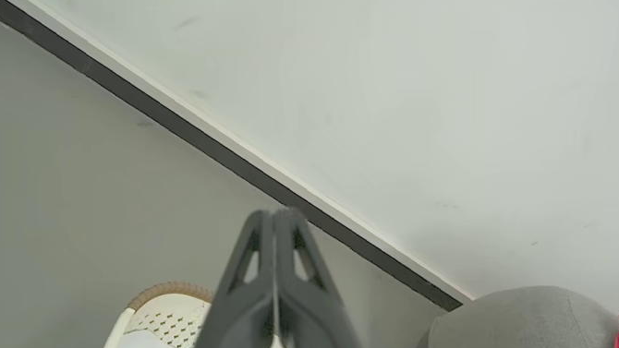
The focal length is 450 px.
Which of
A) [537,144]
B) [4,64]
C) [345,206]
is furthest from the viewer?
[345,206]

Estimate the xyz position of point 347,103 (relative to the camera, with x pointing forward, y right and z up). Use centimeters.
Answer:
(75.8, 6.2, 11.5)

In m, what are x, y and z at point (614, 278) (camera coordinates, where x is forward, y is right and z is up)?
(0.949, 0.613, -0.211)

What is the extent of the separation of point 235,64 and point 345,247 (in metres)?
0.441

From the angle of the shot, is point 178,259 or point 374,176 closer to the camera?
point 178,259

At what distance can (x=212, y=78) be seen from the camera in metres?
0.743

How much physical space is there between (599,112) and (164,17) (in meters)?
0.687

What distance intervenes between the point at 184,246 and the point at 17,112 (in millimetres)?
314

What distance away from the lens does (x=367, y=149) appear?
2.645 ft

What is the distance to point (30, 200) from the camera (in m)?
0.552

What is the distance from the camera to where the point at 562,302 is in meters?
0.651

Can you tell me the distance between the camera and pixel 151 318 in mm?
472

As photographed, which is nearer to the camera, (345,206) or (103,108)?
(103,108)

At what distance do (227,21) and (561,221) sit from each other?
69.3 cm

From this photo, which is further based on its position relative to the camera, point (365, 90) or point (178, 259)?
point (365, 90)

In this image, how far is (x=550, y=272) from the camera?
0.953 meters

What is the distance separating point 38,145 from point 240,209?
34.4cm

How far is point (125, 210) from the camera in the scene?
644 mm

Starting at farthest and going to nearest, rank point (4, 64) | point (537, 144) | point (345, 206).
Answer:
point (345, 206)
point (537, 144)
point (4, 64)

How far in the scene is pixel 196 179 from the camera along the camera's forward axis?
781 mm

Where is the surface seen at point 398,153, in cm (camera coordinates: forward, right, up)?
(80.9, 15.4, 3.5)

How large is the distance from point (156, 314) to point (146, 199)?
0.255 meters

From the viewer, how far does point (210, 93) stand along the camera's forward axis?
0.763 m
